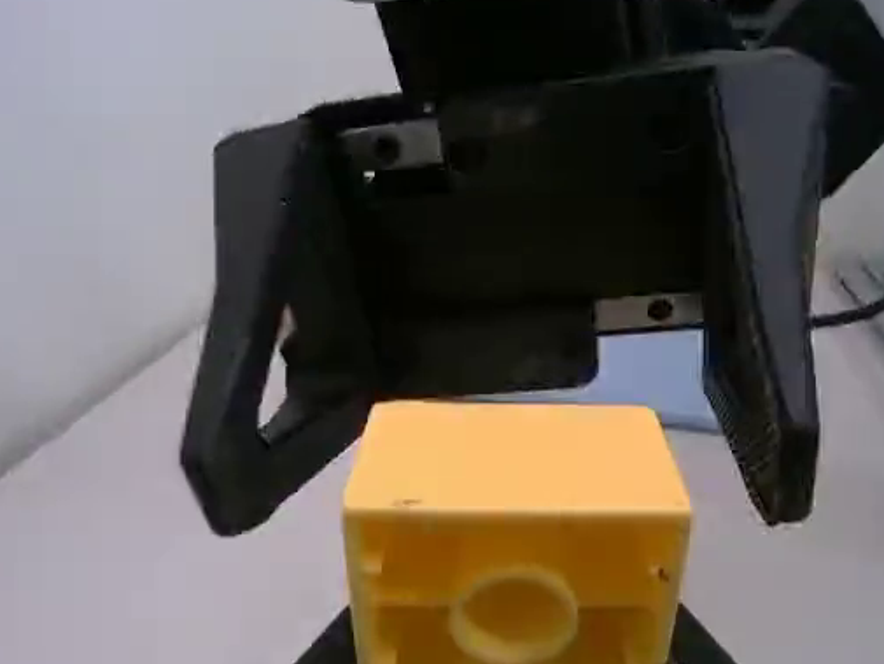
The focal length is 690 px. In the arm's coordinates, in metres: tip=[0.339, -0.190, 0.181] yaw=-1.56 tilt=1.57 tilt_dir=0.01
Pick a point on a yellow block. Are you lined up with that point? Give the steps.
Yellow block: at (515, 542)
Where the gripper would land if lowered straight down: (512, 621)
Error right in the image ≈ 0.000 m
Error up in the image ≈ -0.018 m, ignoring height (the point only appears above the landing spot because of the viewpoint)
Image right, in the arm's axes = (cos(yaw), sin(yaw)) = (cos(-1.56), sin(-1.56)) = (0.011, -1.000)
Image up, in the arm's axes = (-sin(yaw), cos(yaw)) = (1.000, 0.011)
Move = error right * image right + error up * image up = 0.000 * (0.011, -1.000) + (-0.018) * (1.000, 0.011) = (-0.018, 0.000) m
Target = tip + move = (0.339, -0.190) + (-0.018, 0.000) = (0.321, -0.190) m
Length of the move = sqrt((-0.018)^2 + 0.000^2) = 0.018 m
Lined up (within 0.02 m)? 0.018 < 0.02, so yes
